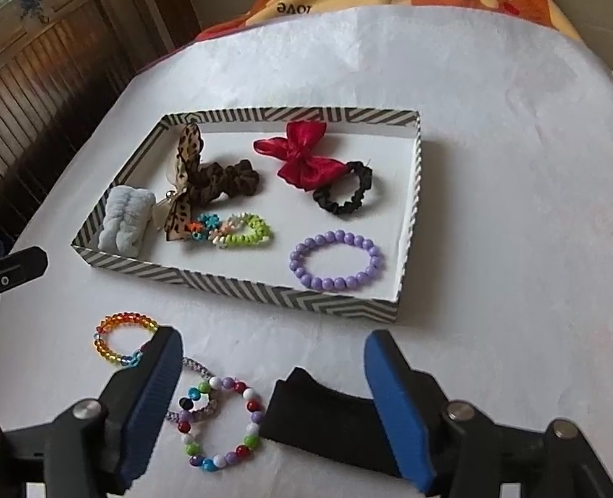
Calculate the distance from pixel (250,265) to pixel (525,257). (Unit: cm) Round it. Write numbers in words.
Twenty-four centimetres.
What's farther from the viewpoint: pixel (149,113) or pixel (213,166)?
Pixel (149,113).
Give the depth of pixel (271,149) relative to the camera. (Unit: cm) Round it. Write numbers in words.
Thirty-eight centimetres.
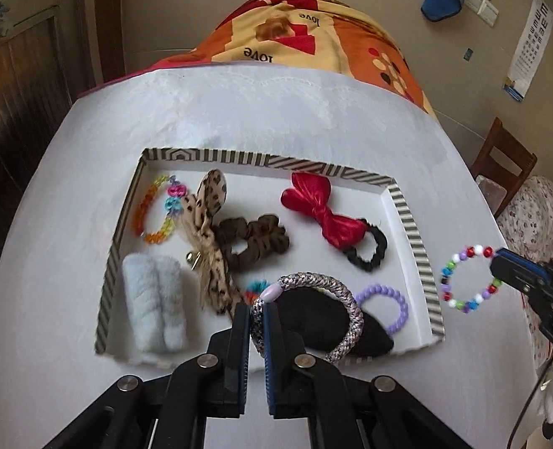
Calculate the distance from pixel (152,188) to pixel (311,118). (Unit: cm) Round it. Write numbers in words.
Twenty-four centimetres.
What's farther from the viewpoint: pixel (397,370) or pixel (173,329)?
Pixel (397,370).
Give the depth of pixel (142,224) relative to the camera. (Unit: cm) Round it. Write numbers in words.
Twenty-four centimetres.
